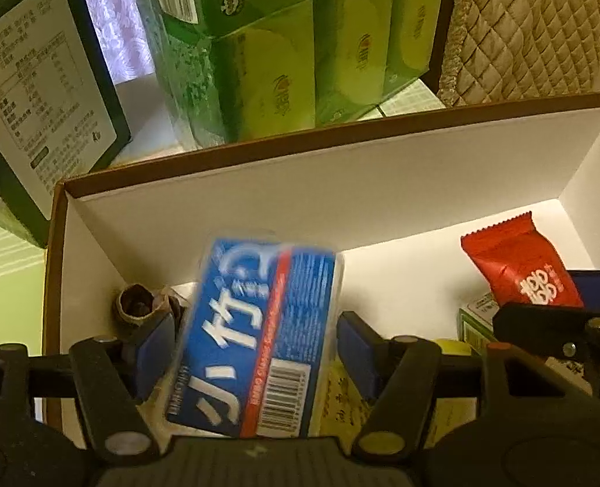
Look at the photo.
Does the spot at (403,25) sit beyond the 21cm mark from the camera?
Answer:
yes
Figure out the depth difference between the spot at (201,28) and the closer spot at (75,293)
No need to be exact.
Answer:
3cm
Please tell me the depth of the spot at (27,229) as seen from the camera. No need to be exact.
Answer:
26cm
